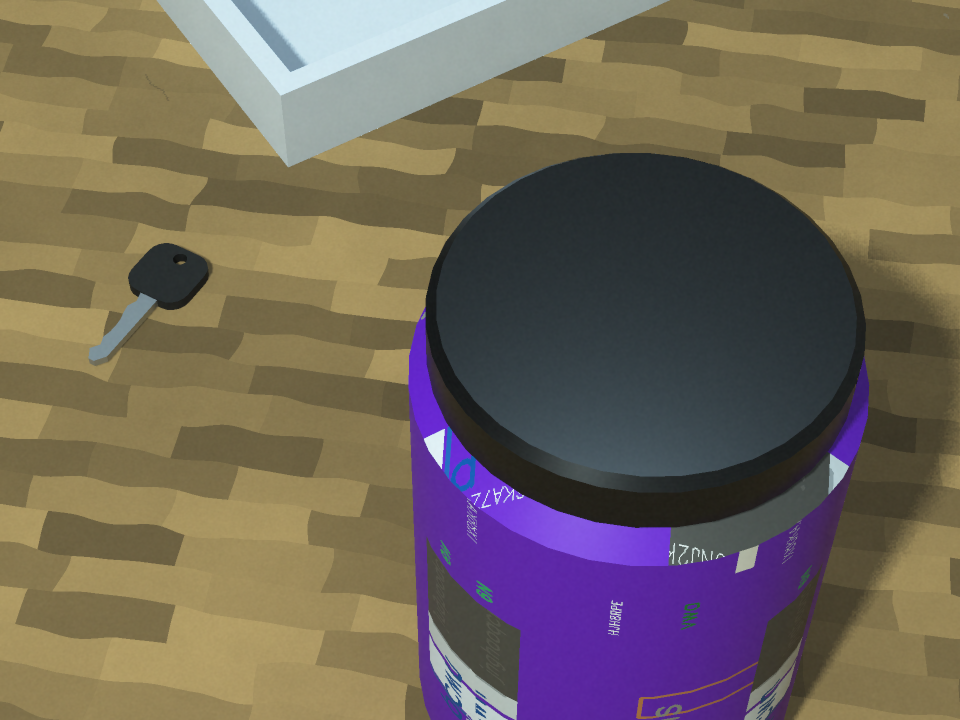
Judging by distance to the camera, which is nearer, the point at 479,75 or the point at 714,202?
the point at 714,202

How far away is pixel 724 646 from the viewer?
37.2 centimetres

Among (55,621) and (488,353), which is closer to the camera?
(488,353)

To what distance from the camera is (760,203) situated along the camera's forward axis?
370 millimetres

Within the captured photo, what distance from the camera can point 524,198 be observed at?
0.370 m

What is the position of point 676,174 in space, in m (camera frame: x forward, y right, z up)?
(0.374, 0.038, 0.036)

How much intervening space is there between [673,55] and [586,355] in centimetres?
27.1

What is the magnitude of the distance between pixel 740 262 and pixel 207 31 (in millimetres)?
266

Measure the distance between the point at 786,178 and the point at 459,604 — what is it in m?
0.228

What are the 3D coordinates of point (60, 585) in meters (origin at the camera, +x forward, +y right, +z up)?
(0.478, -0.104, -0.056)

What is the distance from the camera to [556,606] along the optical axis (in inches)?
14.15

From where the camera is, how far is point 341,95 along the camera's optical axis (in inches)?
21.96

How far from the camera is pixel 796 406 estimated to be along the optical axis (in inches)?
13.38

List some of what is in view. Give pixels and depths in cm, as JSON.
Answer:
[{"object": "key", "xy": [154, 291], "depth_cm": 53.3}]

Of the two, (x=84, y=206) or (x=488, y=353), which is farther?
(x=84, y=206)

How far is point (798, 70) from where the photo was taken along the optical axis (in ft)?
1.947

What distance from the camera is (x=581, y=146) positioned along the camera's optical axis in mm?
573
